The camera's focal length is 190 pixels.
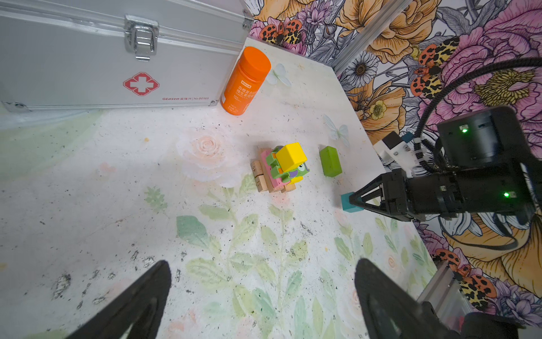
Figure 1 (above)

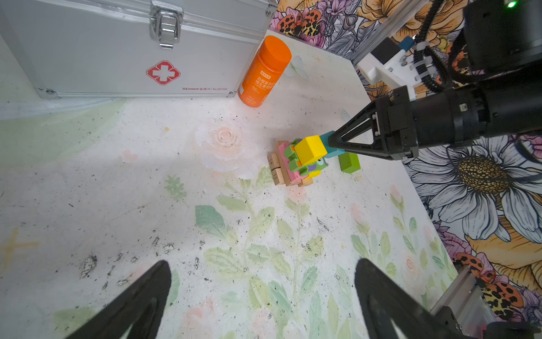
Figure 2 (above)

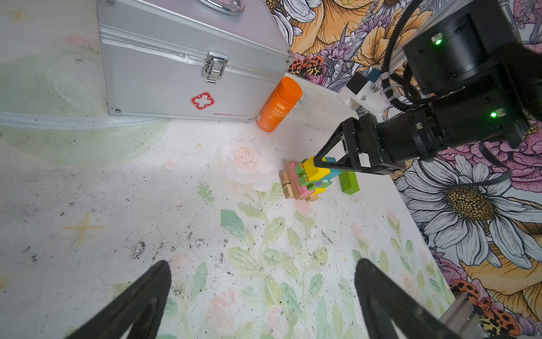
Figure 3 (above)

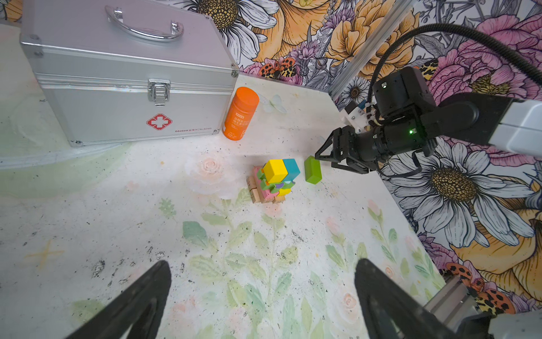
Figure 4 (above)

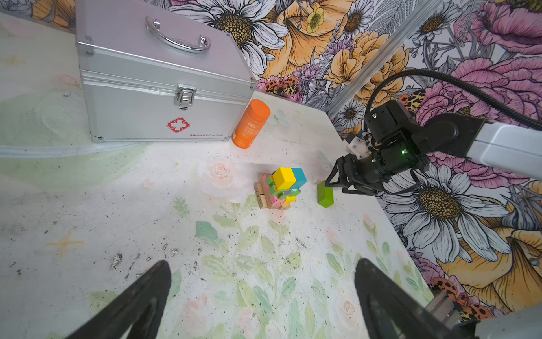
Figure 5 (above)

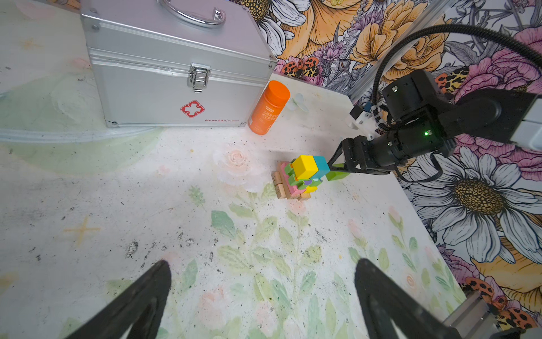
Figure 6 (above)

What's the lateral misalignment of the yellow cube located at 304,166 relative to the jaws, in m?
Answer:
0.073m right, roughly.
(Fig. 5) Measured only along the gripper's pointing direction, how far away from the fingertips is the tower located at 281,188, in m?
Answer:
That'd be 0.251m.
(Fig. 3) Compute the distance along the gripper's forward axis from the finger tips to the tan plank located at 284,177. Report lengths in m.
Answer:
I'd say 0.268m.
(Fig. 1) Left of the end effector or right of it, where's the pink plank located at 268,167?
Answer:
Right!
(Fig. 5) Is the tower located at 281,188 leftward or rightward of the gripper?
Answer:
That's right.
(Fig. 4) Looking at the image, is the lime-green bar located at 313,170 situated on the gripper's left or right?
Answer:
I'd say right.
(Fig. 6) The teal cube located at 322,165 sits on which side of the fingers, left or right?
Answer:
It's right for the teal cube located at 322,165.
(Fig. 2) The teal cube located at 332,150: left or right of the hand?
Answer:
Right, I think.
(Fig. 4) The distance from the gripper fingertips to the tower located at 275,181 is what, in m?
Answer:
I estimate 0.262m.
